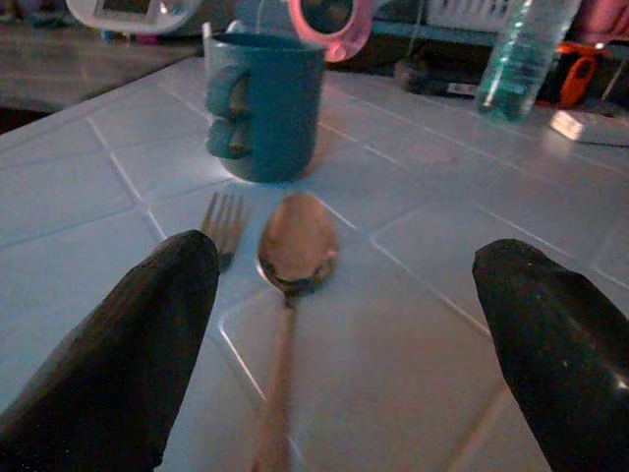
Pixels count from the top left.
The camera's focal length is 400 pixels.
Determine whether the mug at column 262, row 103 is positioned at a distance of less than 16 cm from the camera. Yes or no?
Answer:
No
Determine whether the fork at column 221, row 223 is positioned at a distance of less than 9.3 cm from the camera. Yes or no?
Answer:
No
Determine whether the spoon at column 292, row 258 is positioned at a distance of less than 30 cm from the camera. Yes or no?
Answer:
Yes
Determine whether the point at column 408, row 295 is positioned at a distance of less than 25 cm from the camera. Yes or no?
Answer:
Yes
